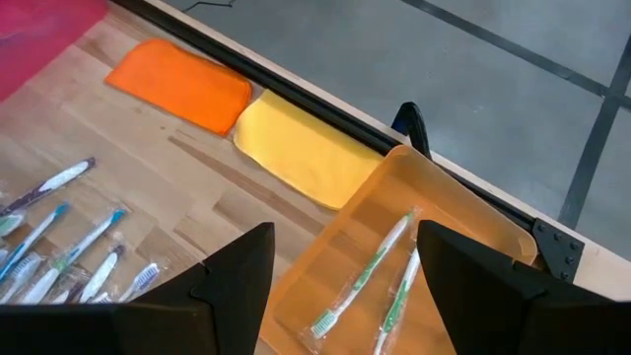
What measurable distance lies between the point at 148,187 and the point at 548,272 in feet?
1.594

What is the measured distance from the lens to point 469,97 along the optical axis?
1431 mm

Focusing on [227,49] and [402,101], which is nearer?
[227,49]

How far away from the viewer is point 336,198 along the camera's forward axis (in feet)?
1.333

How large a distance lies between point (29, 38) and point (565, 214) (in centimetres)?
162.4

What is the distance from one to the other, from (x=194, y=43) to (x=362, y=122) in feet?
0.917

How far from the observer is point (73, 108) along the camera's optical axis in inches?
17.29

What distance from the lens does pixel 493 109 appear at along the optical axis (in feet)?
4.618

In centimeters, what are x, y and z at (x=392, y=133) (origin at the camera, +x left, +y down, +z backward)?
(-9.6, -5.9, -42.7)

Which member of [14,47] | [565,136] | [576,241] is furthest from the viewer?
[565,136]

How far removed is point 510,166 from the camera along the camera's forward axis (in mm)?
1316

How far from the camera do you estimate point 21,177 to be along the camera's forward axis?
402 mm

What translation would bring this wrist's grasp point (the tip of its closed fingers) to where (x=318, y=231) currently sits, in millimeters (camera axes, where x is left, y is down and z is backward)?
(13, 48, -285)

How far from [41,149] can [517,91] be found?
1.669 m

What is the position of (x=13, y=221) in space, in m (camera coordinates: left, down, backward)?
(0.370, 0.053, -0.379)

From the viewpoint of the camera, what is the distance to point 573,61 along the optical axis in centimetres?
151.5

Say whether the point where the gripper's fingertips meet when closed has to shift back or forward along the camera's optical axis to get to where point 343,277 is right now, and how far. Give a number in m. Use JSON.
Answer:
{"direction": "forward", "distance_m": 0.265}

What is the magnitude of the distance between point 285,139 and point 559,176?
1.352 metres

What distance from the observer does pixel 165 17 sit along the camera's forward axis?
48.9 cm

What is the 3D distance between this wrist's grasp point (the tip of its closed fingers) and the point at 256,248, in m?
0.038

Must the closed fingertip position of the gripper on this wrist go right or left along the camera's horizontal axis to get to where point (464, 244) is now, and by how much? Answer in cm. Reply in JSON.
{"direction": "right", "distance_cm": 2.8}

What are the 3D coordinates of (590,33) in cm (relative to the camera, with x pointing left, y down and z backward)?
(-134.3, -72.3, -158.0)

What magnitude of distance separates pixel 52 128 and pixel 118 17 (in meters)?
0.204

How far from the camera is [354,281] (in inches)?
14.71

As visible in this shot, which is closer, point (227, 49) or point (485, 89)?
point (227, 49)

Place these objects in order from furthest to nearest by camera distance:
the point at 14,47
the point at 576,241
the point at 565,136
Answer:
the point at 565,136, the point at 14,47, the point at 576,241

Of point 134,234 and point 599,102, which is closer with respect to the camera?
point 134,234
